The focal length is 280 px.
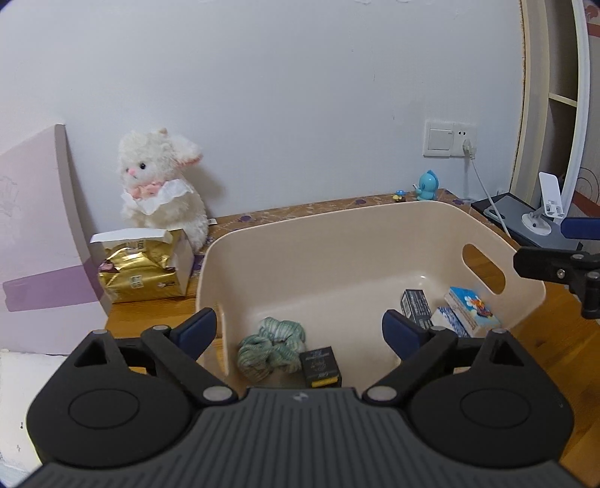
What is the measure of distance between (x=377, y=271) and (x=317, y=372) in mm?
170

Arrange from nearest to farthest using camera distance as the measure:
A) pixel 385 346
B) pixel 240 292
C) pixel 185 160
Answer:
pixel 385 346 < pixel 240 292 < pixel 185 160

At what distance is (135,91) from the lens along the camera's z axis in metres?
0.404

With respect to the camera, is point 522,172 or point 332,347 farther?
point 522,172

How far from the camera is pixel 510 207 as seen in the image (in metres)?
0.621

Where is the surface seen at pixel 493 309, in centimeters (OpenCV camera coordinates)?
(21.7, 7.3, 25.4)

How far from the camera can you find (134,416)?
1.77 inches

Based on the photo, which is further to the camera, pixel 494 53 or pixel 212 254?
pixel 494 53

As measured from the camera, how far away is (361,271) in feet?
1.161

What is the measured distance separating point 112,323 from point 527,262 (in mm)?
477

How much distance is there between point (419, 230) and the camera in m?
0.343

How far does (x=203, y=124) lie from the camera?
476 mm

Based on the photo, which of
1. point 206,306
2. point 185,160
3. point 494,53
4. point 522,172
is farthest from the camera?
point 522,172

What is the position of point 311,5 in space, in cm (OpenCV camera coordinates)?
(2.0, -45.4, 38.6)

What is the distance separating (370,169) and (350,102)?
15.7 cm

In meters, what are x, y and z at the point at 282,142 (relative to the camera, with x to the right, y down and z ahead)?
(-0.036, -0.201, 0.530)

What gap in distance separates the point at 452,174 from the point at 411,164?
5.72 inches

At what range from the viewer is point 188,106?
0.451 meters

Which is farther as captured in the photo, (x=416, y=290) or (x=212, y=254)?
(x=416, y=290)

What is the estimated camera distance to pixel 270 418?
5.2 cm

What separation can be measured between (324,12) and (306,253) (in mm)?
464

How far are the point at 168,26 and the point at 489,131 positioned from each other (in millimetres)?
814

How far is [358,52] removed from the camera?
45.6cm
